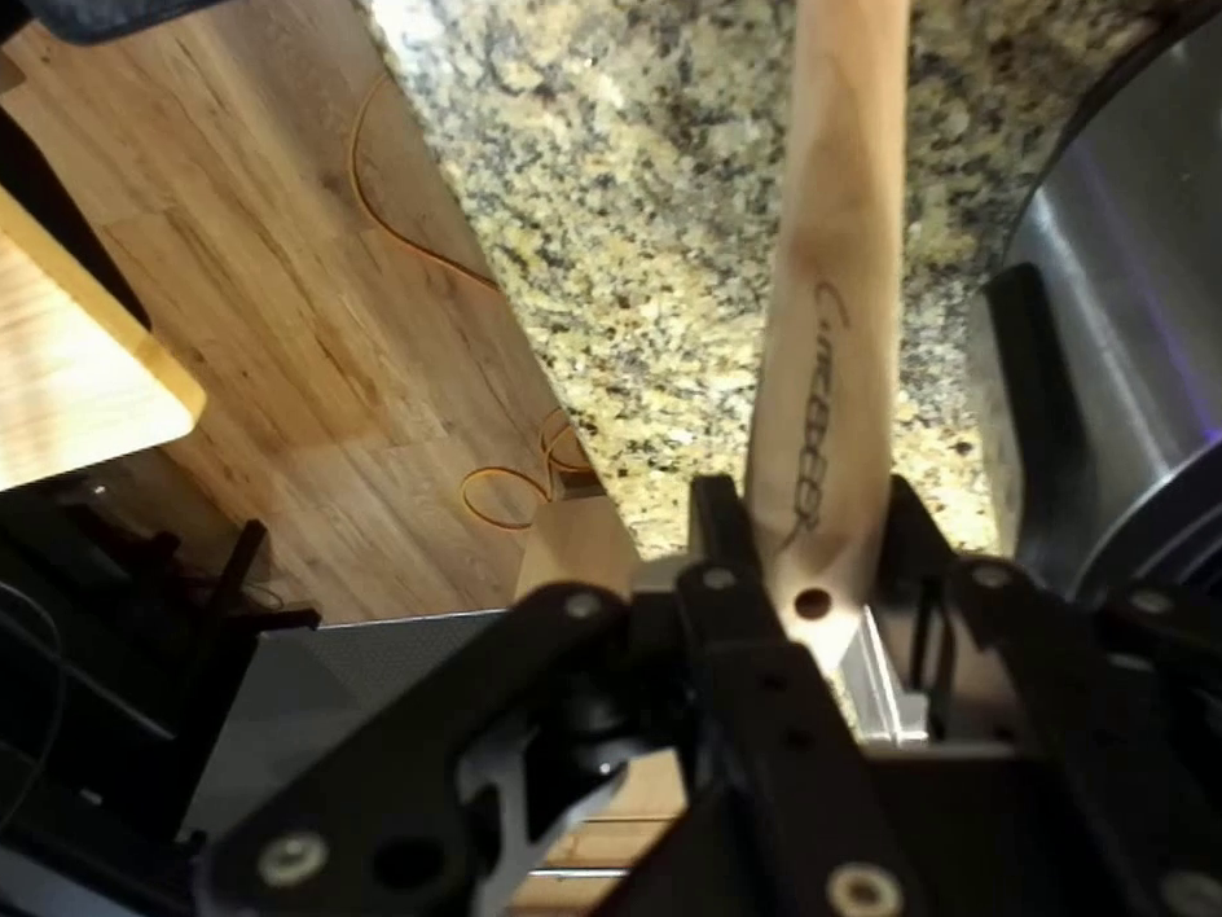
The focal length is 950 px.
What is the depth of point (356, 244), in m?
1.52
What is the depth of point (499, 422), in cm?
180.0
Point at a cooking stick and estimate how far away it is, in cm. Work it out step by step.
Pixel: (817, 459)
Opposite edges: (767, 319), (899, 330)
Size in the image = √((899 − 767)² + (330 − 319)²) = 132 px
Actual size ≈ 2.0 cm
Distance = focal length × actual size ÷ size in the image = 950 × 2.0 ÷ 132 = 14.4 cm
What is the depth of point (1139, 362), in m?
0.24
